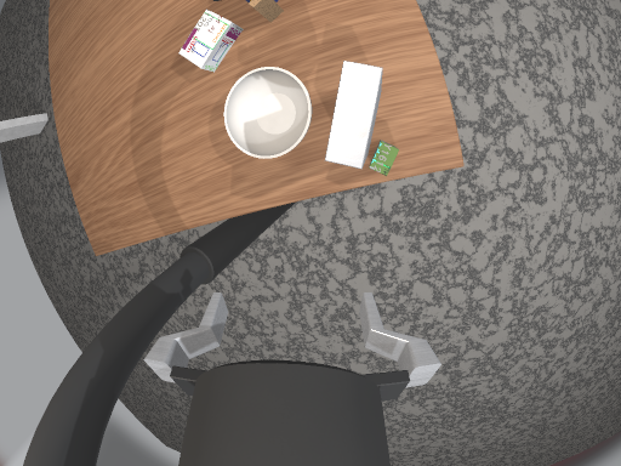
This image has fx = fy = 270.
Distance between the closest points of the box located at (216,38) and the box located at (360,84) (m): 0.22
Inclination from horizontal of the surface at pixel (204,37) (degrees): 0
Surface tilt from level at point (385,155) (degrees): 0
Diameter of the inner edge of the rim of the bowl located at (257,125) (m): 0.13
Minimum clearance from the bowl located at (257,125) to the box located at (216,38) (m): 0.08
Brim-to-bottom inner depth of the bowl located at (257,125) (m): 0.04
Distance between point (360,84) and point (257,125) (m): 0.23
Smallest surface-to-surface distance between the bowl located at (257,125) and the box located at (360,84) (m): 0.05
